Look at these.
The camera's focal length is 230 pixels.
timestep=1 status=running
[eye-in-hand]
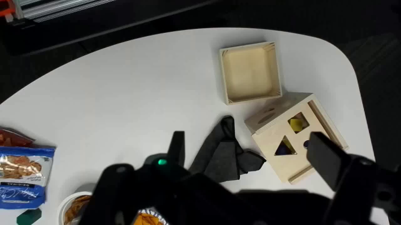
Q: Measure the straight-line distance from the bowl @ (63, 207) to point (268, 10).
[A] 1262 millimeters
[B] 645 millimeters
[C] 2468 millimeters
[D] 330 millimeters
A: [A]
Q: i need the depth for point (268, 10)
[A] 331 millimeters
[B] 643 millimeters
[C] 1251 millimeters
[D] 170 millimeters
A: [C]
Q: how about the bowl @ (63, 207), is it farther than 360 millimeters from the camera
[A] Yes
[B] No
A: [A]
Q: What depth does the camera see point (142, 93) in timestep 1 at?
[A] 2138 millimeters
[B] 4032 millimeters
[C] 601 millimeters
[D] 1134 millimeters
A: [C]
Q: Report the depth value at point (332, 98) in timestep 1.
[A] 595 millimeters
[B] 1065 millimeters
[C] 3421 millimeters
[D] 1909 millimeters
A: [A]
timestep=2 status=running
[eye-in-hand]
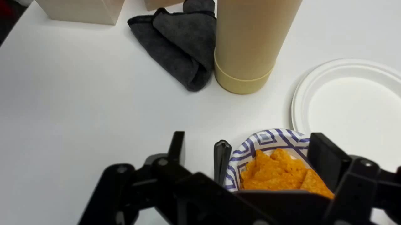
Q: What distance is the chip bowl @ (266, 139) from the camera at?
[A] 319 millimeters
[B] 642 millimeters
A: [A]
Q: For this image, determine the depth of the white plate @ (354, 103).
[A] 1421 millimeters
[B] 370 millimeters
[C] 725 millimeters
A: [B]
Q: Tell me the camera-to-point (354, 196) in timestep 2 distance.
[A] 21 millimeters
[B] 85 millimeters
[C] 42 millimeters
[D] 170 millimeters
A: [B]
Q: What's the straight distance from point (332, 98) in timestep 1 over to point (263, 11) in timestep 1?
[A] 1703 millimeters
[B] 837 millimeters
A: [B]
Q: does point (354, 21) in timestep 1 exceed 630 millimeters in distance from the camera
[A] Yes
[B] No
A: [A]
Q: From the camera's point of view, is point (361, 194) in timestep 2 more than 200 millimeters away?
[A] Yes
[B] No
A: [B]
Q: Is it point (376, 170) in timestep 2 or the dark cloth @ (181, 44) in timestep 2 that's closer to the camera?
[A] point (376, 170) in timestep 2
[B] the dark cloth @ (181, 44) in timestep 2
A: [A]
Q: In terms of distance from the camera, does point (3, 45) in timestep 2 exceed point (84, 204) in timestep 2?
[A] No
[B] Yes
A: [B]
